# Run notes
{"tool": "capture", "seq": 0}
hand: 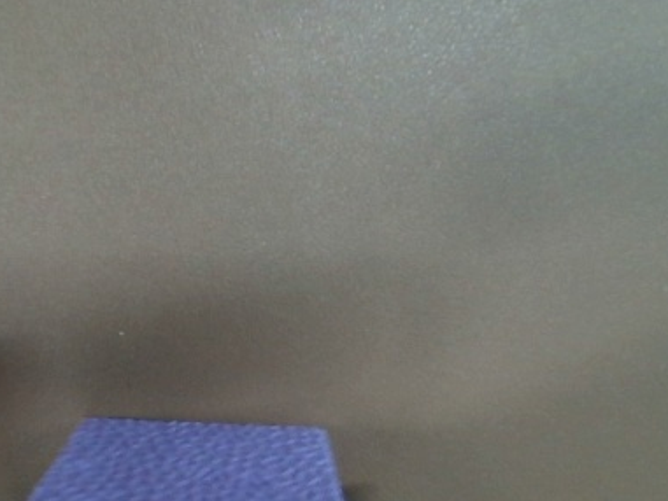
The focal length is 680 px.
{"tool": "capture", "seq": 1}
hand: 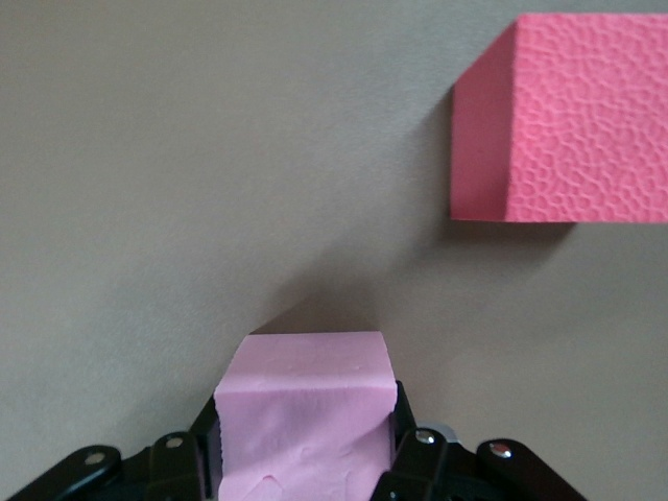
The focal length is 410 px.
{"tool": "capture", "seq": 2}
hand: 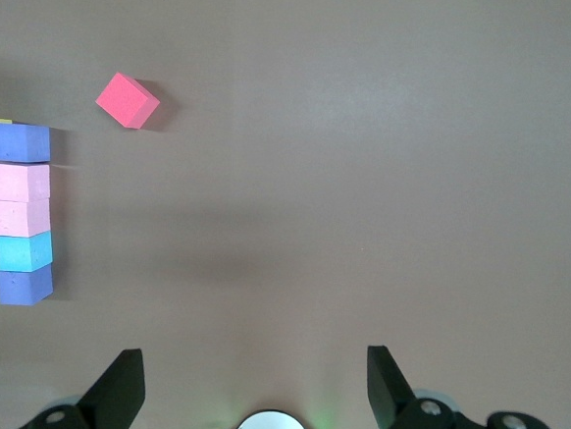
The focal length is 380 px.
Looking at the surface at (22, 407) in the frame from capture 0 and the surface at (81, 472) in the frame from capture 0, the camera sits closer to the surface at (81, 472) in the frame from capture 0.
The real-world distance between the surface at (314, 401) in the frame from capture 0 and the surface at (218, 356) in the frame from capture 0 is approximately 1 in.
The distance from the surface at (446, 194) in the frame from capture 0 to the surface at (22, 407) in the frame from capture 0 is 5 in.
